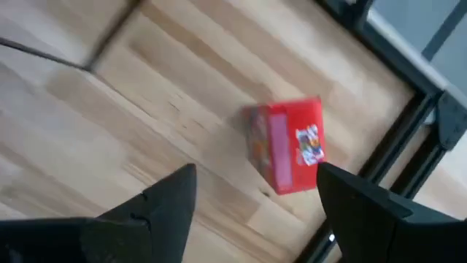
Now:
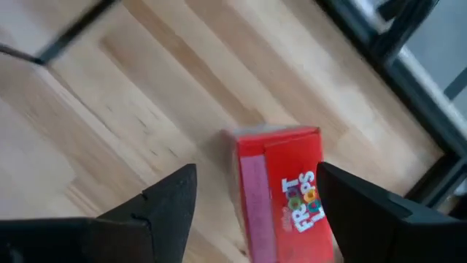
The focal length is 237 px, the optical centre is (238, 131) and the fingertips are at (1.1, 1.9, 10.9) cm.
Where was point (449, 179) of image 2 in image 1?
[418, 112]
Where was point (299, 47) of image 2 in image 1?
[284, 24]
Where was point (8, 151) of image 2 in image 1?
[77, 142]
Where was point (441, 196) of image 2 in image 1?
[414, 127]
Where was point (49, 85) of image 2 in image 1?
[97, 87]
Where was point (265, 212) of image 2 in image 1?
[284, 153]
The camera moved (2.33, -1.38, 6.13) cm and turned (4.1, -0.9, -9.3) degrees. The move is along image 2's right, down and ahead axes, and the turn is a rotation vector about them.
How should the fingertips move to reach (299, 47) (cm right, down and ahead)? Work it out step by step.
Same point in image 1: (284, 24)
Lens distortion: small
With the camera's turn undone = (284, 24) rotated by (-4.1, 0.9, 9.3) degrees = (301, 52)
Disparity in y = 52 - 47 = 5 px, too small to triangulate
Depth ≈ 23.7 cm
Right of the camera = (x - centre x) × depth / focal length = (299 - 238) × 23.7 / 237 = 6.1 cm
Down from the camera = (y - centre y) × depth / focal length = (47 - 131) × 23.7 / 237 = -8.4 cm
From the fingertips = (right, down, depth) - fingertips = (6.1, -8.4, 23.7) - (1.1, 1.9, 10.9) = (5.0, -10.3, 12.8) cm
Between the fingers? no
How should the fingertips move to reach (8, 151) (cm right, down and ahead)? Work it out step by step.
Same point in image 1: (77, 142)
Lens distortion: small
With the camera's turn undone = (77, 142) rotated by (-4.1, 0.9, 9.3) degrees = (81, 133)
Disparity in x = 81 - 8 = 73 px
Pixels from centre = 81 - 238 = -157 px
Depth = (focal length × move right - pixels from centre × move ahead) / disparity = (237 × 2.33 - (-157) × 6.13) / 73 = (552.21 - (-962.41)) / 73 = 1514.62 / 73 = 20.7 cm
Right of the camera ≈ -20.4 cm
Down from the camera ≈ 1.8 cm
From the fingertips = (right, down, depth) - fingertips = (-20.4, 1.8, 20.7) - (1.1, 1.9, 10.9) = (-21.5, -0.1, 9.8) cm
Between the fingers? no
